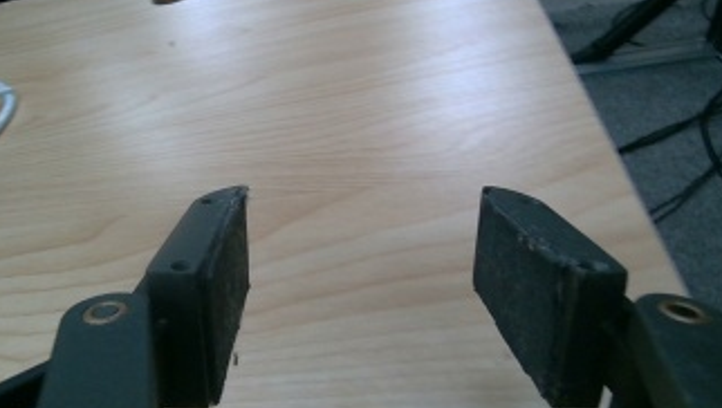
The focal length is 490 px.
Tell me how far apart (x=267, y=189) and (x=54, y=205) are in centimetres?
10.9

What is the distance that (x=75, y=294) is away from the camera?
0.591ft

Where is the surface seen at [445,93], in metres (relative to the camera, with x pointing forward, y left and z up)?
(0.226, -0.038, 0.051)

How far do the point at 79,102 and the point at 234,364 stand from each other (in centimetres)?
22.3

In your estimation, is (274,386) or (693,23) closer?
(274,386)

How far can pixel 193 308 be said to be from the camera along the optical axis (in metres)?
0.07

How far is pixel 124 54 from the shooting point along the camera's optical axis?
0.32 m

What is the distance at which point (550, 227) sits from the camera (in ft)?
0.28

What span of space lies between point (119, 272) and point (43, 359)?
39mm

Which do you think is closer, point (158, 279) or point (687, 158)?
point (158, 279)

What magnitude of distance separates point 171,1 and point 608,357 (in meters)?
0.40

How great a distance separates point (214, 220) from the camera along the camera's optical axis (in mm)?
86

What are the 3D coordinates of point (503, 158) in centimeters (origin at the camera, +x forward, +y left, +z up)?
(19.1, -5.4, 1.8)

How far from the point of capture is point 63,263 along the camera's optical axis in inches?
7.61

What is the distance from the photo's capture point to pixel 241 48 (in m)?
0.29

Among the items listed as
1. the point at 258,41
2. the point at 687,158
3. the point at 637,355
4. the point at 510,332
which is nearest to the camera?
the point at 637,355

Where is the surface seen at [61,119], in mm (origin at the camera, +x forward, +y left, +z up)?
(276, 179, 50)

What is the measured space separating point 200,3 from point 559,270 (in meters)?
0.36

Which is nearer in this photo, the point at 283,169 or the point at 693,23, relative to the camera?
the point at 283,169

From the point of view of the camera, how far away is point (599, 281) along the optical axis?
73 millimetres

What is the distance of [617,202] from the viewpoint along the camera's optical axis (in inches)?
6.57

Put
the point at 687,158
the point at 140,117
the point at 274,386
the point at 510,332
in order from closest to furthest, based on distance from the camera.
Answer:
the point at 510,332
the point at 274,386
the point at 140,117
the point at 687,158

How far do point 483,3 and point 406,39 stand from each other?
1.96 inches
